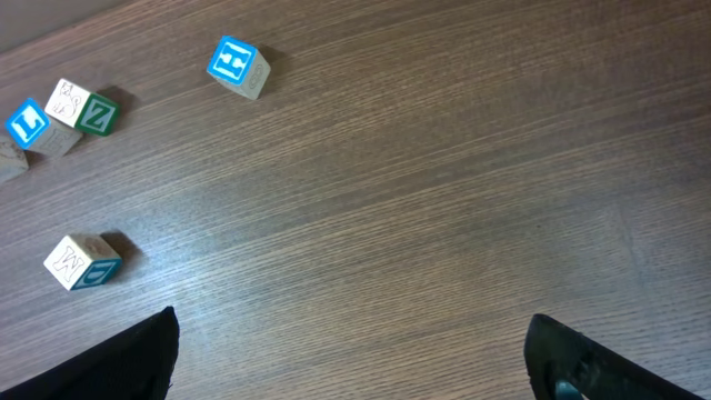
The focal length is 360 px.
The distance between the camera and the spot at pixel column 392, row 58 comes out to 27.8 cm.
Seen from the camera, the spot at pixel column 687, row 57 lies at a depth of 25.4 cm.
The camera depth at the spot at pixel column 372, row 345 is 25.7 cm.
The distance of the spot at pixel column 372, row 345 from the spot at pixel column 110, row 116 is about 27.8 cm.
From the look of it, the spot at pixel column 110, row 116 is 29.5 cm from the camera.
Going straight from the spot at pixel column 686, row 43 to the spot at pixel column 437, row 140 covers 18.8 cm.
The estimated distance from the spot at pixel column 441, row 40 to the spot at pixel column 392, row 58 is 3.9 cm.
